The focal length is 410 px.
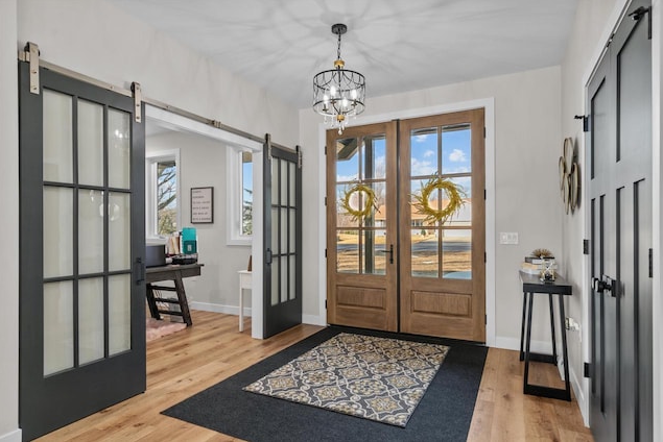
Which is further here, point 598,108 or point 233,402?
point 233,402

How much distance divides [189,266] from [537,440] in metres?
3.86

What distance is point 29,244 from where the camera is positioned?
2.23 meters

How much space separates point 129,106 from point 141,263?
3.61ft

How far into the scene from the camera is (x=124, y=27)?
285cm

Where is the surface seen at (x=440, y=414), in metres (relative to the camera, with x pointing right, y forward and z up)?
(0.69, 2.60, -1.23)

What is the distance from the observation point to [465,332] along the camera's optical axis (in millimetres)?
4171

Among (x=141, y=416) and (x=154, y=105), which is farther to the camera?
(x=154, y=105)

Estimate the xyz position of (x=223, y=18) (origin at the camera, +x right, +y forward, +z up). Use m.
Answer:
(-0.77, 2.92, 1.46)

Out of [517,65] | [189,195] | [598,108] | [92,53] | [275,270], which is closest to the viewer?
[598,108]

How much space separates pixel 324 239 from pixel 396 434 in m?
2.76

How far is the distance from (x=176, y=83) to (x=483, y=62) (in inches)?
106

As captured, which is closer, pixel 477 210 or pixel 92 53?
pixel 92 53

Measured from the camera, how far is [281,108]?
469cm

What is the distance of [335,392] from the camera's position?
291 centimetres

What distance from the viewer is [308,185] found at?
4980mm

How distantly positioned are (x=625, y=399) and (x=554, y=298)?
7.14ft

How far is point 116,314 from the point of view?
9.08 ft

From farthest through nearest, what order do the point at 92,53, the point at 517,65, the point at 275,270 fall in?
the point at 275,270, the point at 517,65, the point at 92,53

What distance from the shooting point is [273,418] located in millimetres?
2546

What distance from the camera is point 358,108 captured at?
4518mm

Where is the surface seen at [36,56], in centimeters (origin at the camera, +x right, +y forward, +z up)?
(-164, 226, 91)

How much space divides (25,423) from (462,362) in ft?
10.3
